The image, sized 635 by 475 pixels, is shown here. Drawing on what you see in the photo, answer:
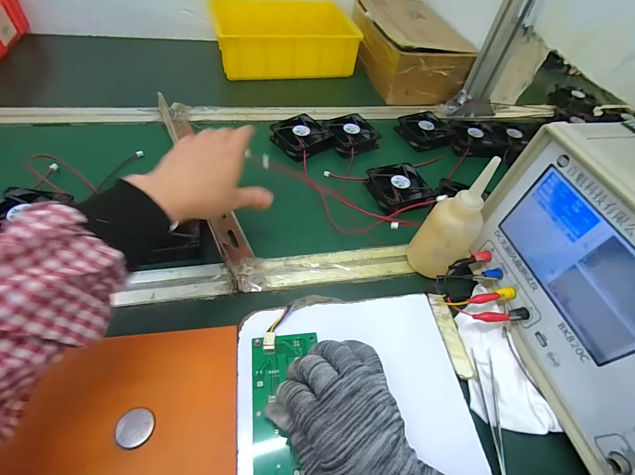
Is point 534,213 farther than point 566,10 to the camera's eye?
No

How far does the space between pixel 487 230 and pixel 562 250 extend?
3.52 inches

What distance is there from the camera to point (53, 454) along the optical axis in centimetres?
25.9

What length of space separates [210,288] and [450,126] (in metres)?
0.52

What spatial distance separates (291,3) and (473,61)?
42.5 cm

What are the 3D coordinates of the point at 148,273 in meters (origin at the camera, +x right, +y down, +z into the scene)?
(-0.195, 0.042, 0.372)

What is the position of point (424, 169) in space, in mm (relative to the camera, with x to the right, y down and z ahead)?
(203, -130, 616)

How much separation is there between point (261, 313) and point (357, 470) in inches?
6.71

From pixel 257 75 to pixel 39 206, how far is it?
1.764 ft

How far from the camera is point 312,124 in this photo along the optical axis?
1.835 ft

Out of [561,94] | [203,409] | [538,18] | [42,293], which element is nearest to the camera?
[42,293]

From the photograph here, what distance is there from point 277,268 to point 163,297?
0.13m

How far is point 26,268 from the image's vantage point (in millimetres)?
193

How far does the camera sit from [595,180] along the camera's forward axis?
26.4 centimetres

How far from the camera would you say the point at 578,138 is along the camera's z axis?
27.6 centimetres

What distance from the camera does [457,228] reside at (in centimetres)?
35.0

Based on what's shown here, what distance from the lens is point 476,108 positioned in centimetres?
65.7

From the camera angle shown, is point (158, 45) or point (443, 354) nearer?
point (443, 354)

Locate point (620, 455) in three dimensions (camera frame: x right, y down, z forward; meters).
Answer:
(0.247, 0.178, 0.265)

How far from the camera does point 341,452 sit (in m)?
0.21

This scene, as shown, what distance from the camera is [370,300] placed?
364 mm

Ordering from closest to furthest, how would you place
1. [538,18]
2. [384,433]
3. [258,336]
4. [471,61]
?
[384,433] < [258,336] < [538,18] < [471,61]

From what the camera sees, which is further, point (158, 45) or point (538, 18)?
point (158, 45)
